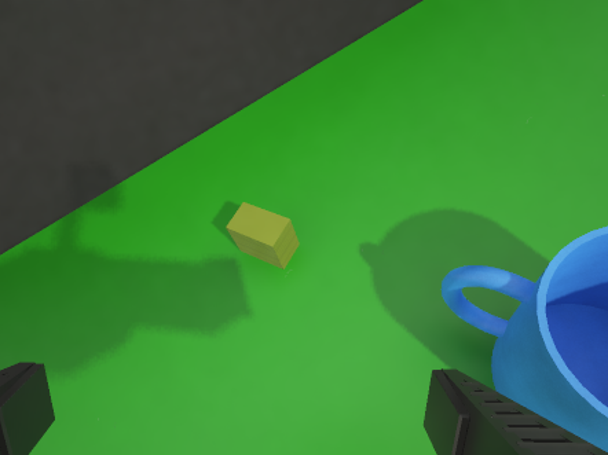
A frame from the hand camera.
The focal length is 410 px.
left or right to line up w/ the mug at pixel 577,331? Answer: I'm going with right.
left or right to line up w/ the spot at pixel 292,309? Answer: I'm going with right.
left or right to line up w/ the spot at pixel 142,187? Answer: I'm going with left.
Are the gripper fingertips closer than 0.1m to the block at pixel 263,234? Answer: no
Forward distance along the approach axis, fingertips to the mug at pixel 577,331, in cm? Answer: About 11.4cm along the axis.
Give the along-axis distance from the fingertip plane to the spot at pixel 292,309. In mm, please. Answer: About 163mm.
